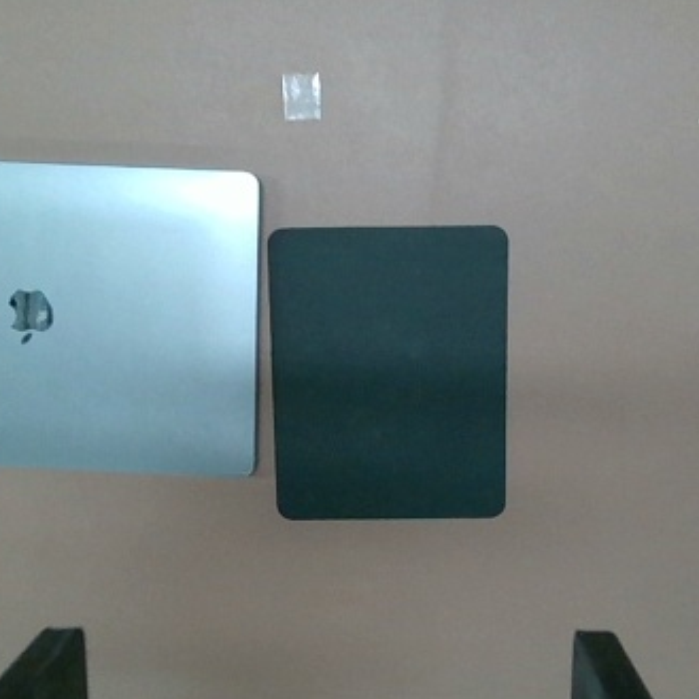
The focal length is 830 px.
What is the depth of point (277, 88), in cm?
53.6
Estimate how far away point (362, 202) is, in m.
0.550
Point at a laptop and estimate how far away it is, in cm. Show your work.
Location: (20, 313)
Endpoints: (24, 467), (37, 163)
Span in pixels = √((37 - 24)² + (467 - 163)²) = 304 px
Actual span ≈ 21.1 cm
Depth = focal length · actual span / span in pixels = 830 · 21.1 / 304 = 57.6 cm
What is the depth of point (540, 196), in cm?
54.9
